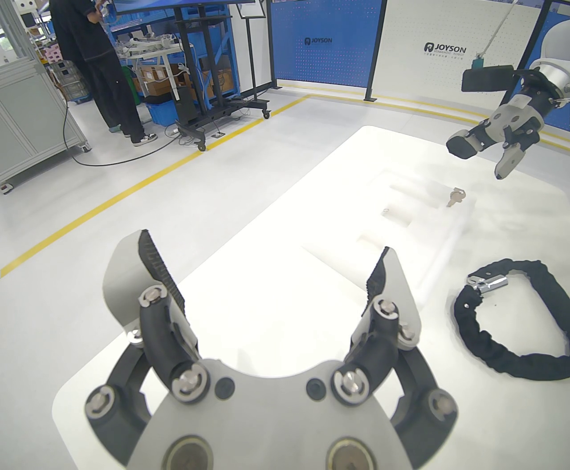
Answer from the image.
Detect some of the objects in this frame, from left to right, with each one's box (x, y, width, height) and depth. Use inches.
- cardboard box: [138, 65, 21, 18], 93.3 in
- cardboard box: [145, 80, 26, 16], 90.5 in
- blue plastic bin: [146, 100, 32, 27], 94.8 in
- cardboard box: [151, 65, 28, 16], 84.7 in
- black monitor stand: [174, 5, 96, 146], 91.8 in
- white partition panel: [229, 4, 42, 88], 108.1 in
- blue partition panel: [270, 0, 115, 87], 100.6 in
- white partition panel: [372, 0, 168, 110], 81.7 in
- silver key: [447, 187, 19, 20], 14.7 in

